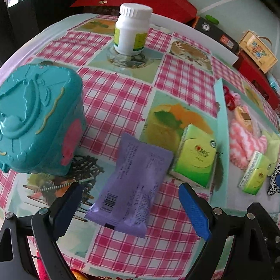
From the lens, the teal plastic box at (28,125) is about 5.3 centimetres away.
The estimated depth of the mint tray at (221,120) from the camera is 17.7 centimetres.
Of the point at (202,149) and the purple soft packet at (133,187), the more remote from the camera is the point at (202,149).
